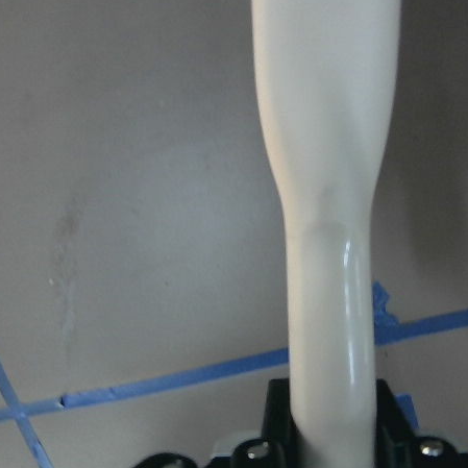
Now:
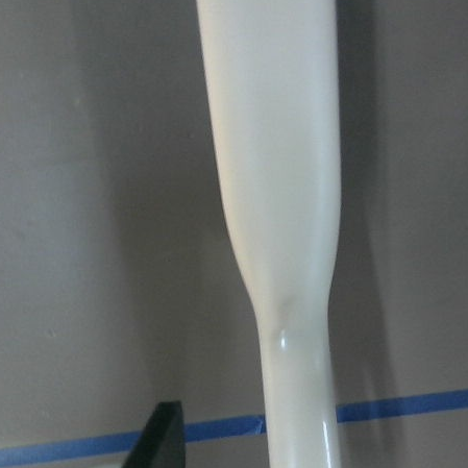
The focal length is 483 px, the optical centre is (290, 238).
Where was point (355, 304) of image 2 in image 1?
[415, 228]
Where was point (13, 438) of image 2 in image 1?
[151, 371]
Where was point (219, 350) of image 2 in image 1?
hidden
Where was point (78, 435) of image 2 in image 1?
[200, 364]
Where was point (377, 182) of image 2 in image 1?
[418, 113]
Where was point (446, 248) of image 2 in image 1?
out of view
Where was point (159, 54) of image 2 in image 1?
[218, 38]
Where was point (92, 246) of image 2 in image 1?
[188, 207]
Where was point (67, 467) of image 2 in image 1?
[195, 392]
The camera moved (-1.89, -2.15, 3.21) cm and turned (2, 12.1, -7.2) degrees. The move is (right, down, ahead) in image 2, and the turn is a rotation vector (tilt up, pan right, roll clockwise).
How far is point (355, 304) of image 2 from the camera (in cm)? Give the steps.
Same point in image 1: (415, 228)
Lens distortion: small
With the camera's turn undone = (415, 228) rotated by (-2, -12.1, 7.2) degrees = (310, 254)
Shift in y = 254 − 304 = -50 px
Pixels from centre = 254 − 238 = 16 px
Depth = (focal length × move down − pixels from centre × move ahead) ÷ shift = (483 × (-2.15) − 16 × 3.21) ÷ (-50) = (-1038.45 − 51.36) ÷ (-50) = -1089.81 ÷ (-50) = 21.8 cm
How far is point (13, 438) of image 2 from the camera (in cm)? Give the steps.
Same point in image 1: (151, 371)
Lens distortion: small
With the camera's turn undone = (151, 371) rotated by (-2, -12.1, 7.2) degrees = (10, 376)
Shift in y = 376 − 438 = -62 px
Pixels from centre = 376 − 238 = 138 px
Depth = (focal length × move down − pixels from centre × move ahead) ÷ shift = (483 × (-2.15) − 138 × 3.21) ÷ (-62) = (-1038.45 − 442.98) ÷ (-62) = -1481.43 ÷ (-62) = 23.9 cm
